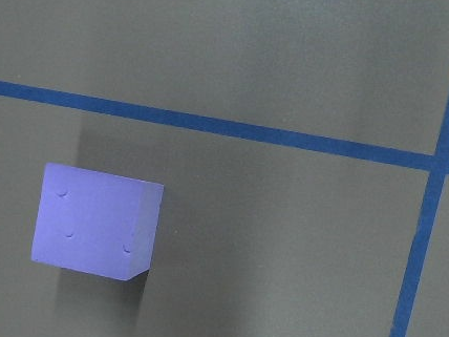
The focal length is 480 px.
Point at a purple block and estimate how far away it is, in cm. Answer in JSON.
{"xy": [97, 216], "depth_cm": 28.7}
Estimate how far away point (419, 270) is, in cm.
31.8
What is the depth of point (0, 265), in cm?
36.3
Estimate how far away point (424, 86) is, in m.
0.309
